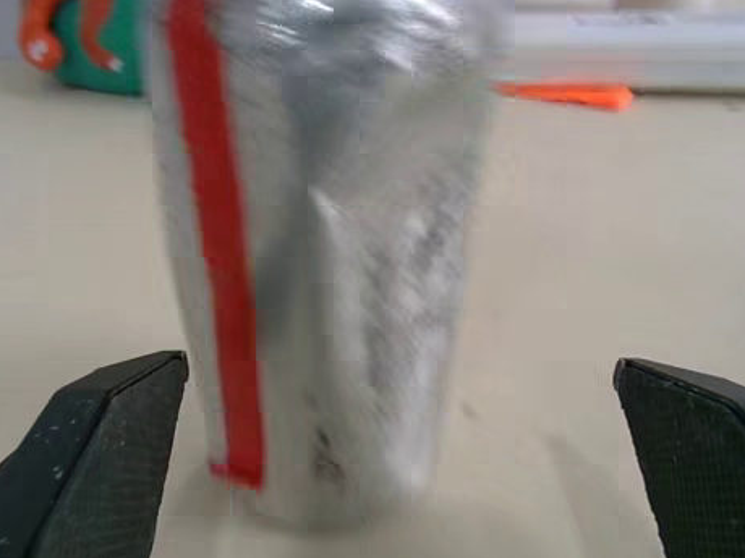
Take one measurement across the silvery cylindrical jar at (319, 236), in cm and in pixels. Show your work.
True span: about 4.9 cm
Edges: (167, 236), (464, 236)
Span in pixels = 464 - 167 = 297 px
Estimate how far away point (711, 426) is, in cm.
7.6
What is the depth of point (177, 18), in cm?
8.3
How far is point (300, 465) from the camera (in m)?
0.117
